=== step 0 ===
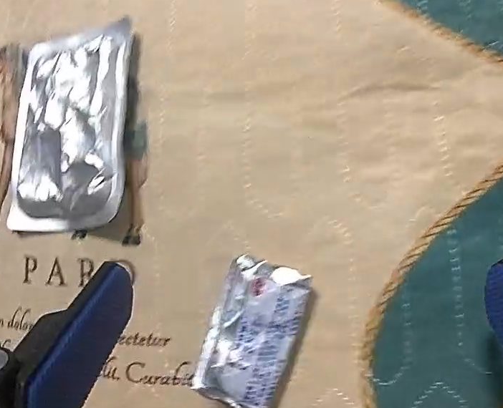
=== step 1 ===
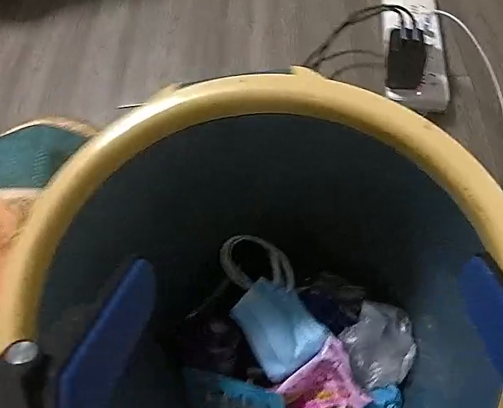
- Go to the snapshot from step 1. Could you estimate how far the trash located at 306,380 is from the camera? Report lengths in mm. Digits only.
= 310
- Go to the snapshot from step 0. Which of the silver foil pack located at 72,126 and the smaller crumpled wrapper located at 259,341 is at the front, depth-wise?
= smaller crumpled wrapper
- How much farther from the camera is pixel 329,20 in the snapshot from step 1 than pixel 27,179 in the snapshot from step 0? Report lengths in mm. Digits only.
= 395
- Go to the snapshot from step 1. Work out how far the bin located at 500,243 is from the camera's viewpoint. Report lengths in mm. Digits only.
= 173
